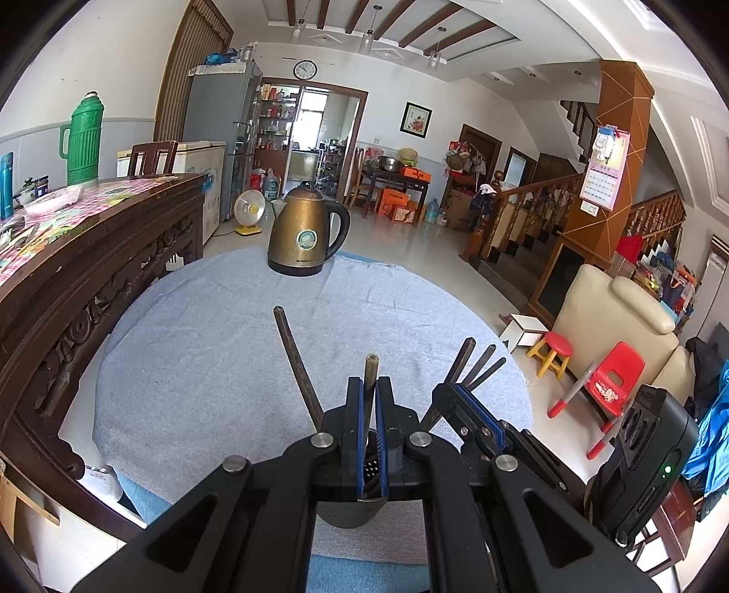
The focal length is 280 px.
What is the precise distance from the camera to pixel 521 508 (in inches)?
1.79

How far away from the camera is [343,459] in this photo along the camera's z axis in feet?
0.238

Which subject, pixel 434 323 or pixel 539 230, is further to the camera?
pixel 539 230

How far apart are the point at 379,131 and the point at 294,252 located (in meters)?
4.473

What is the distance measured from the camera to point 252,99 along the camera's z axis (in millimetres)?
2398

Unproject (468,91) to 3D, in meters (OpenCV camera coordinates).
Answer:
(1.920, -4.064, 3.659)

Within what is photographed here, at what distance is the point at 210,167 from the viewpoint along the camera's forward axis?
1.804m

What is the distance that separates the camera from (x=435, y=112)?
12.850ft

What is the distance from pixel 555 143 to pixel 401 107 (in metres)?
3.205

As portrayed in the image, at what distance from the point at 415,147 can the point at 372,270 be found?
451.0 centimetres

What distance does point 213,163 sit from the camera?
1.878 metres

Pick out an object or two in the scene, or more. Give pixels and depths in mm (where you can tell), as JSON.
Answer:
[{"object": "carved wooden sideboard", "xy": [69, 283]}, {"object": "green thermos", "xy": [84, 137]}, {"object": "kettle", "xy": [308, 237], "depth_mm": 671}, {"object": "pale chopstick", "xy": [370, 372]}]

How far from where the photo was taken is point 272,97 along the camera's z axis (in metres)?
3.357

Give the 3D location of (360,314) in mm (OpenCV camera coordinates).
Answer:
(-7, 2, 630)

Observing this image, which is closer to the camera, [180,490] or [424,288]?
[180,490]

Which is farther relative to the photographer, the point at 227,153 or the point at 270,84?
the point at 270,84

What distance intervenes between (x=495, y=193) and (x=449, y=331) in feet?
9.585

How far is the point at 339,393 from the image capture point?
0.422 m
